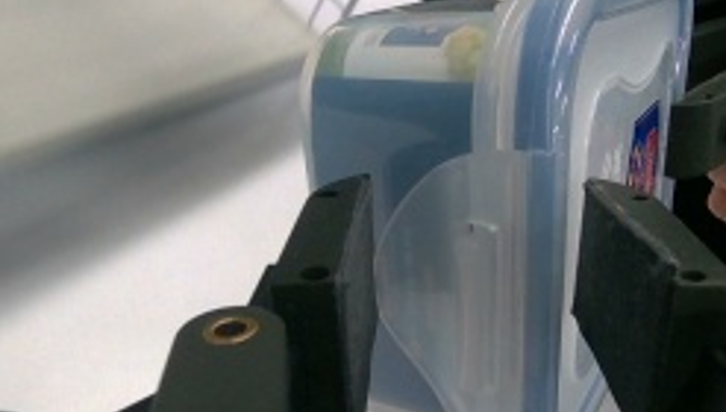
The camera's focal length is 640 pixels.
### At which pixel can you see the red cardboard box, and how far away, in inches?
I can't see the red cardboard box here.

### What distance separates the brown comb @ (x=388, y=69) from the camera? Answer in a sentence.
I don't see the brown comb anywhere in the frame.

### What distance is the box @ (x=504, y=189) from the camera at? Tell me briefly.
Depth: 4.4 inches.

### Say the depth of the point at (x=327, y=231). Tell me briefly.
Depth: 3.8 inches.

### Say the depth of the point at (x=213, y=172). Tell me briefly.
Around 12.0 inches.

